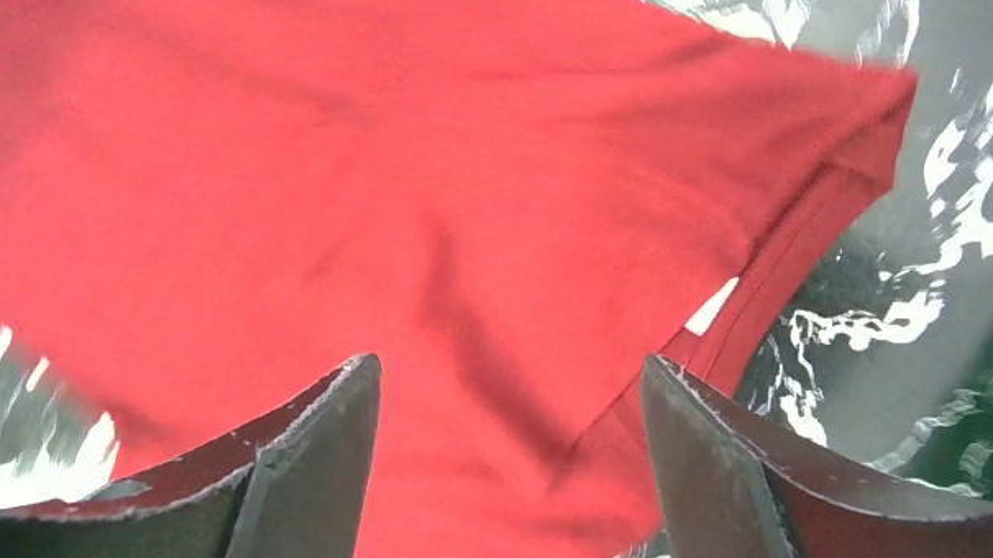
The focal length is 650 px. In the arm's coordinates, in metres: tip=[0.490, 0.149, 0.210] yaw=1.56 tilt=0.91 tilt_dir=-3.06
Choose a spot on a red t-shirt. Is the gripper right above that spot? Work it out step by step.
Red t-shirt: at (302, 127)
Going straight down, the gripper lands at: (553, 335)
Offset right in the picture: about -0.135 m
Offset up in the picture: about 0.113 m
Picture right, in the arm's axes = (cos(yaw), sin(yaw)) = (cos(1.56), sin(1.56)) = (0.011, 1.000)
Picture up, in the arm's axes = (-sin(yaw), cos(yaw)) = (-1.000, 0.011)
Move = offset right * picture right + offset up * picture up = -0.135 * (0.011, 1.000) + 0.113 * (-1.000, 0.011) = (-0.114, -0.134) m
Target = tip + move = (0.490, 0.149) + (-0.114, -0.134) = (0.376, 0.015) m
Distance to move = sqrt((-0.114)^2 + (-0.134)^2) = 0.176 m
Lined up (within 0.02 m)? 0.176 >= 0.02, so no
